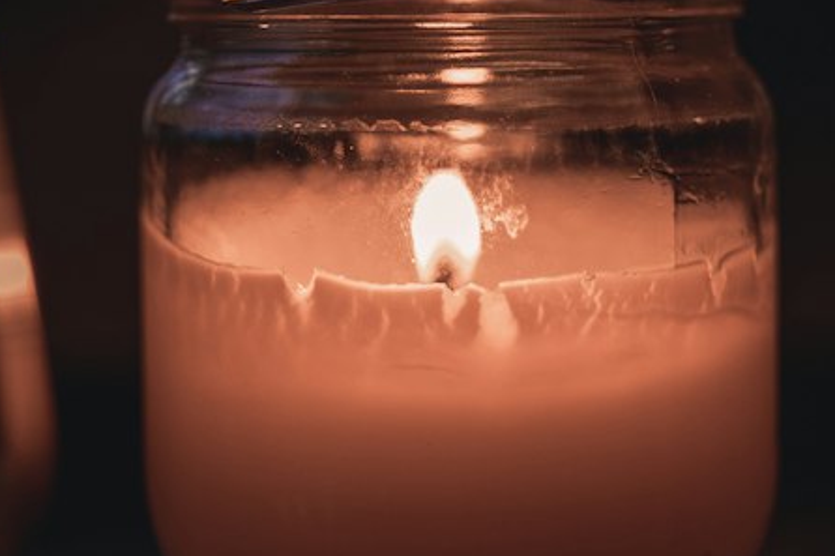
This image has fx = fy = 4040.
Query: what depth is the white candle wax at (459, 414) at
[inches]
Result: 17.4
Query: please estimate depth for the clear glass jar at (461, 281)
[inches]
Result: 17.6
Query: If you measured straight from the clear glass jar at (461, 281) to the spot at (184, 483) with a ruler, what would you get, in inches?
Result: 1.5
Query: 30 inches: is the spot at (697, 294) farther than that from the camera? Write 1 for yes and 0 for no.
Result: 0
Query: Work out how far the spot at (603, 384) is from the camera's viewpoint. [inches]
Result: 17.5
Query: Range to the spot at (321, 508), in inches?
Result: 17.4
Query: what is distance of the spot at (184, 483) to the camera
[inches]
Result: 17.8
